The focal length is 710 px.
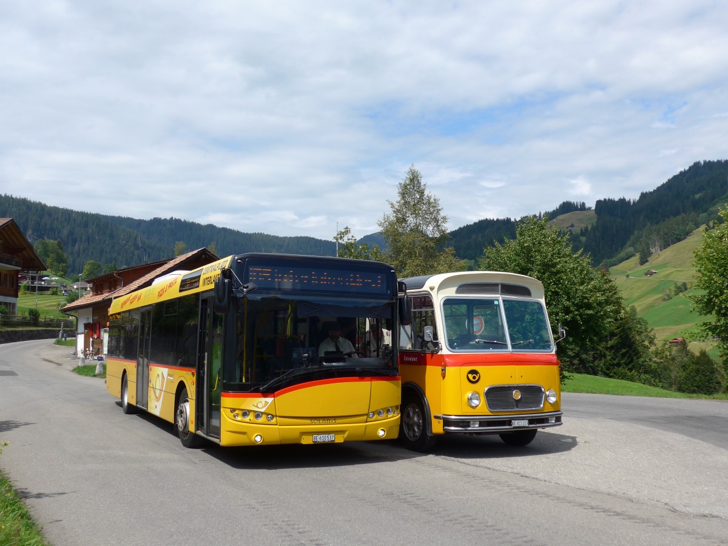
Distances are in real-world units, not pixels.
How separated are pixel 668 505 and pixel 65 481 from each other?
6920mm

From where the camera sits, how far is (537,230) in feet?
141

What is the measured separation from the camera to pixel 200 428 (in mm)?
10531

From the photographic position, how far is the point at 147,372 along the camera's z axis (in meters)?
14.6

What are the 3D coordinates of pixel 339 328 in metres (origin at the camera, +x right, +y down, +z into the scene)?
(-0.34, 0.78, 9.91)

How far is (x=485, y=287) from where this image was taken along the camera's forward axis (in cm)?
1123

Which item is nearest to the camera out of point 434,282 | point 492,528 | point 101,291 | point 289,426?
point 492,528

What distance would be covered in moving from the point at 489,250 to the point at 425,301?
34779 mm

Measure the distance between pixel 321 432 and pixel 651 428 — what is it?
8.04 meters

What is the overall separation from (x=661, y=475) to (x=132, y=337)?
38.1ft

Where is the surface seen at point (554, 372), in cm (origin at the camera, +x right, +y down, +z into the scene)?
(297, 156, 1105)

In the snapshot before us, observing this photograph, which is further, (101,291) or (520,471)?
(101,291)

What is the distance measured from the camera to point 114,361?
1814 cm

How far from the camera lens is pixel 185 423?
1144cm

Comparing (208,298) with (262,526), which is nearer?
(262,526)

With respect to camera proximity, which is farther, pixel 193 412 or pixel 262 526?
pixel 193 412

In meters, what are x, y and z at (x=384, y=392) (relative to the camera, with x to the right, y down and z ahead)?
(0.30, 1.72, 10.17)

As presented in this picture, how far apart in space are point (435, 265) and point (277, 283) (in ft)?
136

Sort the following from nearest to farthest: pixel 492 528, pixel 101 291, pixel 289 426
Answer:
1. pixel 492 528
2. pixel 289 426
3. pixel 101 291

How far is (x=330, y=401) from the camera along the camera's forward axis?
9.66m

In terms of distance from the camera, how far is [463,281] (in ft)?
36.7

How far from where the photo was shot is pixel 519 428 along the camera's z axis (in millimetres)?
10531

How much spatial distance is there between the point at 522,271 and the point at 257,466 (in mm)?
34114
